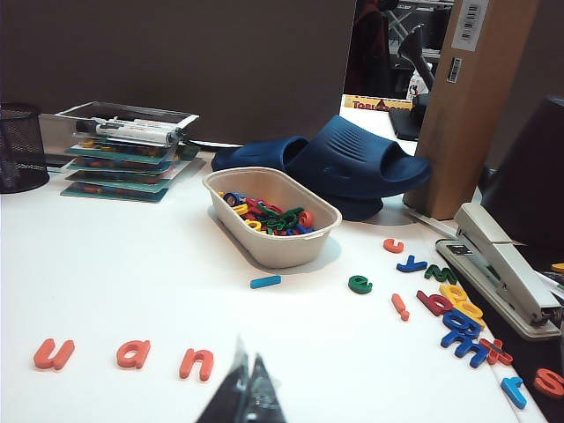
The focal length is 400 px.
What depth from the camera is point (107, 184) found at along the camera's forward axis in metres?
0.54

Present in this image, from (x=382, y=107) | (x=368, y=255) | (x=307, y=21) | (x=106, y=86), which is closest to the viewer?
(x=368, y=255)

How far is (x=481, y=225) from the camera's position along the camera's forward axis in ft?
1.38

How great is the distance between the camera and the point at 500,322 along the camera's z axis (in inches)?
14.59

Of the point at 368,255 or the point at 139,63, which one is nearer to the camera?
the point at 368,255

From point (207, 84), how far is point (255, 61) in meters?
0.09

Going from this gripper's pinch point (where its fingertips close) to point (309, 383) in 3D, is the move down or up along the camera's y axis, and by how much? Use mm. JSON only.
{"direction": "down", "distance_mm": 89}

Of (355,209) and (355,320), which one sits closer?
(355,320)

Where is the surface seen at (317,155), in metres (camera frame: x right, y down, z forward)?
(0.040, -0.071, 0.518)

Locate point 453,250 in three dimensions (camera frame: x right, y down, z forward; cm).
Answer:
(19.2, 4.7, 46.3)

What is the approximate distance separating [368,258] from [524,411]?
205 mm

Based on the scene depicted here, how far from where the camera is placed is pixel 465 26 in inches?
18.59

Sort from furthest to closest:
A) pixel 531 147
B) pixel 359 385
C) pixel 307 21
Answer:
pixel 307 21, pixel 531 147, pixel 359 385

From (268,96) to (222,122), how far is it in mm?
92

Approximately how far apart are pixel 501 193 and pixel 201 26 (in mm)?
503

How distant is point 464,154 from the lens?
0.52 m

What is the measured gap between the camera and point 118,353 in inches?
11.72

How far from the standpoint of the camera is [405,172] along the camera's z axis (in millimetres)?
510

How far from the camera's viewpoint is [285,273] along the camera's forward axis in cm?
41.2

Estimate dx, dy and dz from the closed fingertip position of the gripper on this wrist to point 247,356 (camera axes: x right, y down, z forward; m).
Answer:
(-0.022, 0.076, 0.216)

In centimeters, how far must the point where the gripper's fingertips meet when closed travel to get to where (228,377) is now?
21.6

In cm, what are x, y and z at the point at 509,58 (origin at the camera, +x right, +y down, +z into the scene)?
(25.9, -17.6, 46.8)

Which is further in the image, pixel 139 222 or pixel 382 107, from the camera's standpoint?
pixel 382 107

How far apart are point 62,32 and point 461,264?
0.67m

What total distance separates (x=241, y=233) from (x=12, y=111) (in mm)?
379

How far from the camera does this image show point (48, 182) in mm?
558

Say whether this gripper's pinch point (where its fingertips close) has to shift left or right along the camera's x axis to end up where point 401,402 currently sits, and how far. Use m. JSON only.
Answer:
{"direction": "right", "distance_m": 0.090}
